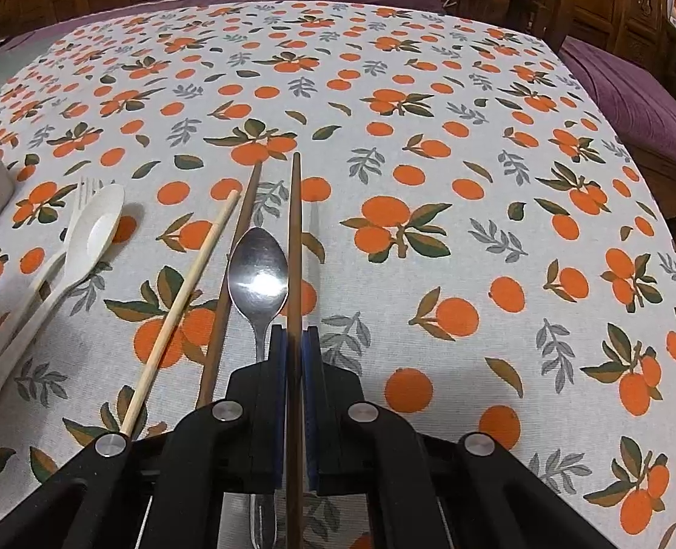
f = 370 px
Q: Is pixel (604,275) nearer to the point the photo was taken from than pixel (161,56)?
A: Yes.
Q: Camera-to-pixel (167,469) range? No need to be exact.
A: ~0.06 m.
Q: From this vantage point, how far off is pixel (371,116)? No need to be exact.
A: ~0.27 m.
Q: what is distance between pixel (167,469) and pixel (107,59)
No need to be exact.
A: ~0.50 m.
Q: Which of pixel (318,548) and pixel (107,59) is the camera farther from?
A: Pixel (107,59).
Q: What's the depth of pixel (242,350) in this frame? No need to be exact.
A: ~0.16 m.
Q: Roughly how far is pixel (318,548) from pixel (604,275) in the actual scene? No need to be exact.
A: ~0.21 m.
